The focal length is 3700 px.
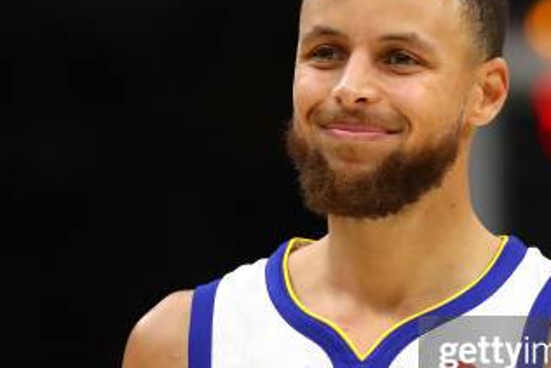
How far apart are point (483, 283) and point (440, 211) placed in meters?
0.17

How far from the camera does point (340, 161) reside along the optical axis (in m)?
6.82

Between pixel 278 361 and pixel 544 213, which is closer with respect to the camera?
pixel 278 361

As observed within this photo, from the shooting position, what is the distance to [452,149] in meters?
6.95

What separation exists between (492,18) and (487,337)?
63 centimetres

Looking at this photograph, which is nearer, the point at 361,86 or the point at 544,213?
the point at 361,86

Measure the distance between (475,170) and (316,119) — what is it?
50.0 ft

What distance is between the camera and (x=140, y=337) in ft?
23.7

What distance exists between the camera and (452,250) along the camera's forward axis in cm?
712

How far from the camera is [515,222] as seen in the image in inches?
864

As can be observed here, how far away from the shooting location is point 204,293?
7285 mm

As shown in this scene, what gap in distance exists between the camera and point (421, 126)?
6816 mm

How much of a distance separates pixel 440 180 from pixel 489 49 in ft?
0.95

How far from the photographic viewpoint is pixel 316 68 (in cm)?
689

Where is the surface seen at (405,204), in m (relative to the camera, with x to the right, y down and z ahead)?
(0.24, 0.04, 6.94)

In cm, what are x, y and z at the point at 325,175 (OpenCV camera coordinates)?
(9, -2, 687)

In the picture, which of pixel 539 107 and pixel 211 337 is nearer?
pixel 211 337

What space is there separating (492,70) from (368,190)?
1.31 ft

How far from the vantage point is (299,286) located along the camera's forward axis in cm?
727

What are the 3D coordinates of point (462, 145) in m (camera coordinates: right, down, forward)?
(0.36, -0.07, 7.05)

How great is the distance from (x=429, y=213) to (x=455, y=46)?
37cm
